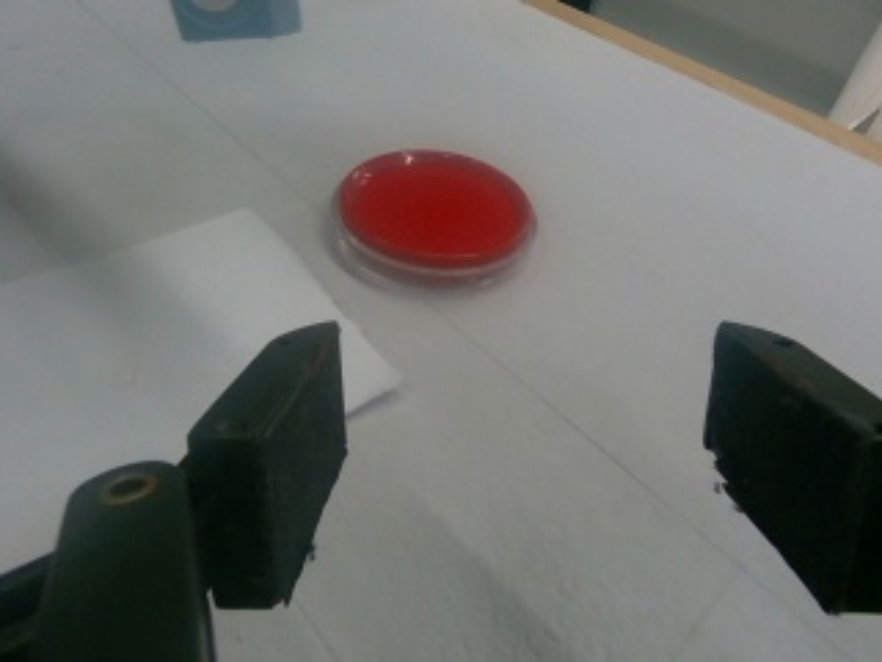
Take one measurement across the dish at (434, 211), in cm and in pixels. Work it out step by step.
Physical size ≈ 7.4 cm
Edges: (340, 215), (533, 215)
Apparent size = 533 - 340 = 193 px
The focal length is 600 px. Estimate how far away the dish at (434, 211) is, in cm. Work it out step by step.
Depth = focal length · physical size / apparent size = 600 · 7.4 / 193 = 23.0 cm
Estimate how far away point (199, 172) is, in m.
0.25
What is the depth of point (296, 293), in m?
0.21
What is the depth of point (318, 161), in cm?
26.9
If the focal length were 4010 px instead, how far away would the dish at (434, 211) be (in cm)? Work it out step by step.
Depth = focal length · physical size / apparent size = 4010 · 7.4 / 193 = 153.8 cm
